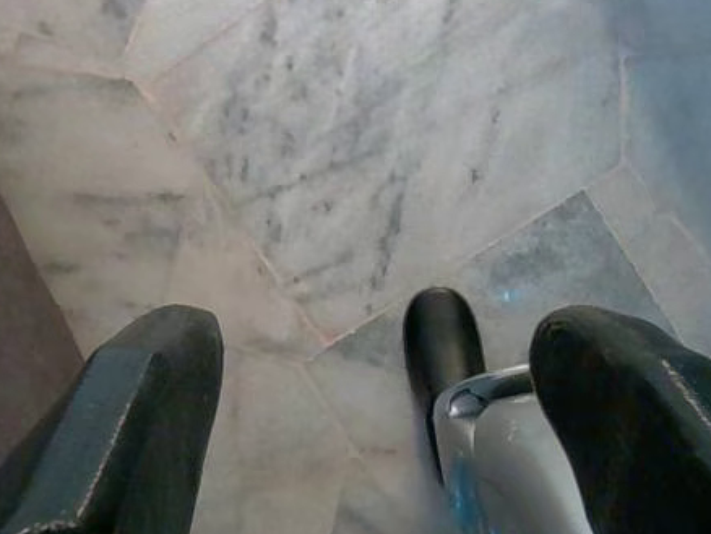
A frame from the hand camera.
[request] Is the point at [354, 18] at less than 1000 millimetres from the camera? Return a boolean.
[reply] True
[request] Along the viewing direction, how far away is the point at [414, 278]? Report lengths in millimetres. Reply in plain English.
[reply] That's 644 millimetres.
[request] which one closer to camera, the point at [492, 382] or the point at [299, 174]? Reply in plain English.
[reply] The point at [492, 382] is closer to the camera.
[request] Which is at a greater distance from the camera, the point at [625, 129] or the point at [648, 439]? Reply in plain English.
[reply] Farther: the point at [625, 129]
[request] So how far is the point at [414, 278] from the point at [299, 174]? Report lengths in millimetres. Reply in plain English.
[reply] About 151 millimetres, straight-line.
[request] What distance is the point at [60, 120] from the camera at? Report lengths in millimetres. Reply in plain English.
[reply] I'd estimate 658 millimetres.
